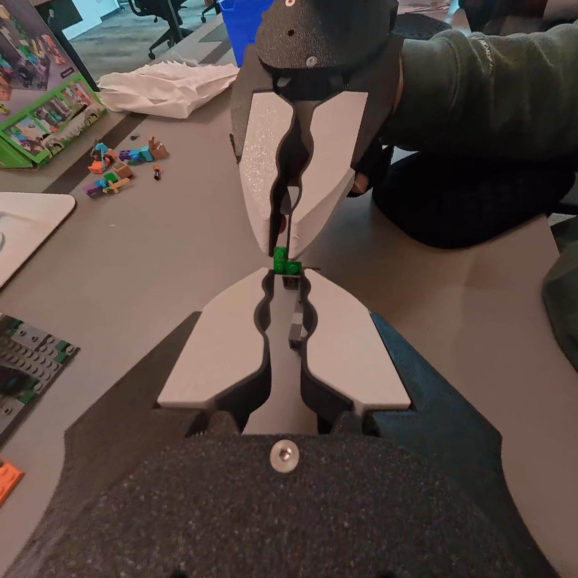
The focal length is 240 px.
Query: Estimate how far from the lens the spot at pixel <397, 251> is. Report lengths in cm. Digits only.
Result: 23.0
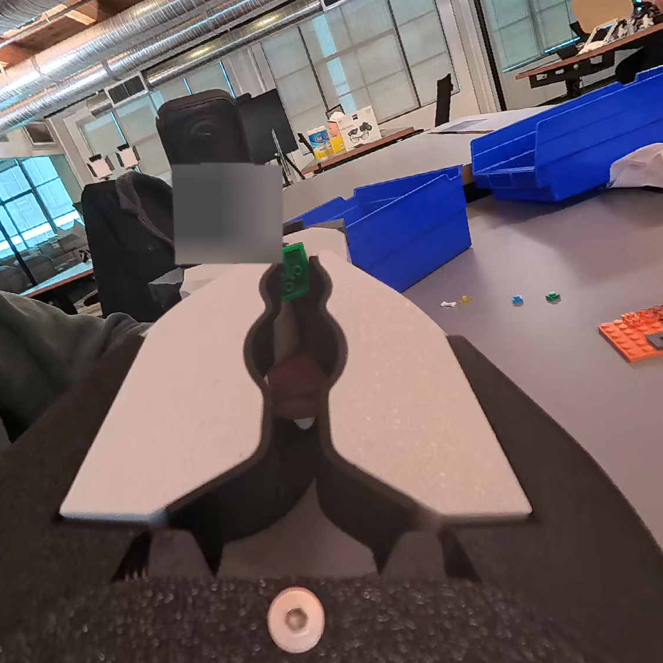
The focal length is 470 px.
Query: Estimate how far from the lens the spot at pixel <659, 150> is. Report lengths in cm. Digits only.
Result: 47.0
